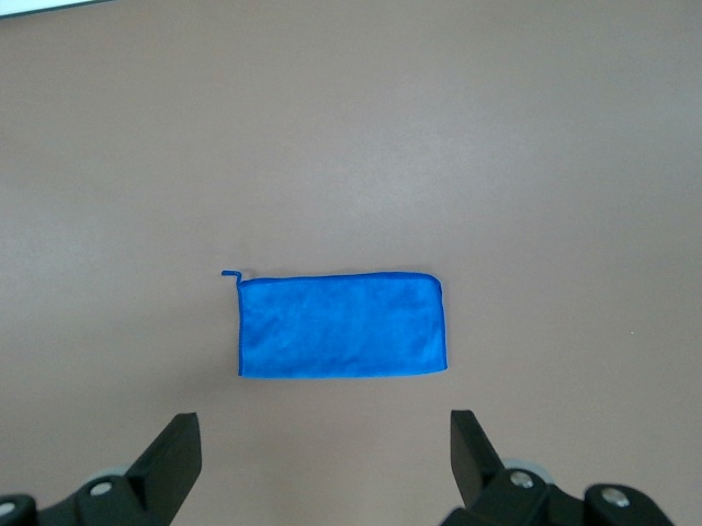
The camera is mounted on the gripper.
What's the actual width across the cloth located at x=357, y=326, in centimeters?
14.9 centimeters.
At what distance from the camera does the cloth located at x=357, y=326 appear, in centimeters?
61.4 centimeters.
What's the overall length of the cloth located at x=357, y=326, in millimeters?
294 millimeters.
